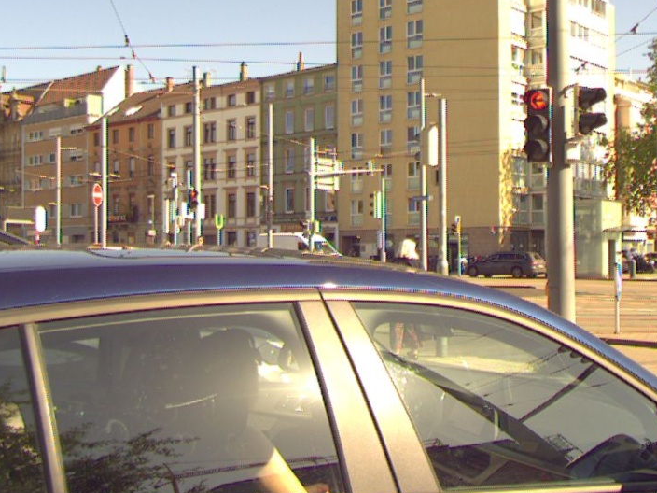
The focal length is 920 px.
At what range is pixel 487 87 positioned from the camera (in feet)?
225

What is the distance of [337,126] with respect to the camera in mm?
77827

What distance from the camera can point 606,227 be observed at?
52.2 m

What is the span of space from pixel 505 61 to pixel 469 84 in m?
3.15

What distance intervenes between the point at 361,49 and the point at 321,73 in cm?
485

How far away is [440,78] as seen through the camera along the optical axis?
233 ft

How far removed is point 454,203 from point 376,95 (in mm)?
11596

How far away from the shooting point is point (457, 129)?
70120 mm

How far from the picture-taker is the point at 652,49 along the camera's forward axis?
71.2m

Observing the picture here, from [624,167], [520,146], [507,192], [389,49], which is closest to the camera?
[520,146]

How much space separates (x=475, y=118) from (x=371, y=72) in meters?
10.7

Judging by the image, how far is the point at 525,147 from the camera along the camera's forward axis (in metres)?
10.4

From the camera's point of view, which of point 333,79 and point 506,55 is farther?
point 333,79

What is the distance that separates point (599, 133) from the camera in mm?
68321

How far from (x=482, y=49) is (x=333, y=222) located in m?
19.0

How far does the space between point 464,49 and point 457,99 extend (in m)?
3.62

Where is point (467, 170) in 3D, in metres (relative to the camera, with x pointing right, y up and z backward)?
(10.45, 5.49, -69.65)

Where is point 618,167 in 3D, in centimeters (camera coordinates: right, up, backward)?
(2053, 537, -6562)

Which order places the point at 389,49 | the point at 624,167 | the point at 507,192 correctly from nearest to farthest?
the point at 624,167
the point at 507,192
the point at 389,49

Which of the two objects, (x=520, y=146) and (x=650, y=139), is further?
(x=650, y=139)

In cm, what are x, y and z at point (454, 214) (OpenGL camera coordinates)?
(955, 231, -7031)

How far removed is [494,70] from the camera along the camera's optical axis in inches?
2683
